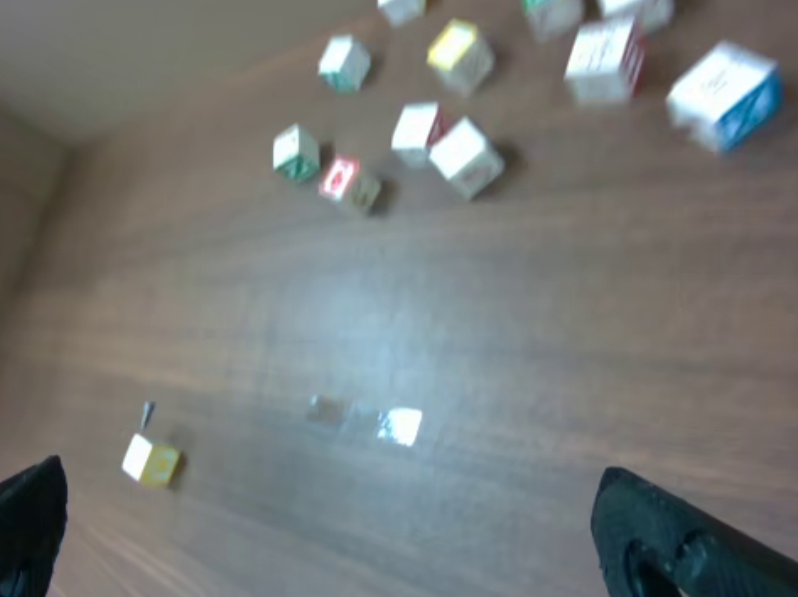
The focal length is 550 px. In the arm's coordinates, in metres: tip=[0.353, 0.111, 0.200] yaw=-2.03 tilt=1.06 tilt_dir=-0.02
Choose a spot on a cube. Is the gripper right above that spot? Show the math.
Cube: pixel (724, 100)
Spot straight below the gripper: (619, 546)
Error right in the picture ≈ 0.095 m
Error up in the picture ≈ 0.187 m
Picture right, in the arm's axes = (cos(yaw), sin(yaw)) = (cos(-2.03), sin(-2.03)) = (-0.443, -0.896)
Picture up, in the arm's axes = (-sin(yaw), cos(yaw)) = (0.896, -0.443)
Move = error right * picture right + error up * picture up = 0.095 * (-0.443, -0.896) + 0.187 * (0.896, -0.443) = (0.125, -0.168) m
Goal = tip + move = (0.353, 0.111) + (0.125, -0.168) = (0.478, -0.057) m
Distance to move = sqrt(0.125^2 + (-0.168)^2) = 0.209 m
Lined up (within 0.02 m)? 0.209 >= 0.02, so no
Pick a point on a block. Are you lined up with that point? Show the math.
Block: pixel (461, 59)
Spot straight below the gripper: (619, 546)
Error right in the picture ≈ -0.029 m
Error up in the picture ≈ 0.310 m
Picture right, in the arm's axes = (cos(yaw), sin(yaw)) = (cos(-2.03), sin(-2.03)) = (-0.443, -0.896)
Picture up, in the arm's axes = (-sin(yaw), cos(yaw)) = (0.896, -0.443)
Move = error right * picture right + error up * picture up = -0.029 * (-0.443, -0.896) + 0.310 * (0.896, -0.443) = (0.291, -0.111) m
Goal = tip + move = (0.353, 0.111) + (0.291, -0.111) = (0.644, 0.000) m
Distance to move = sqrt(0.291^2 + (-0.111)^2) = 0.311 m
Lined up (within 0.02 m)? 0.311 >= 0.02, so no
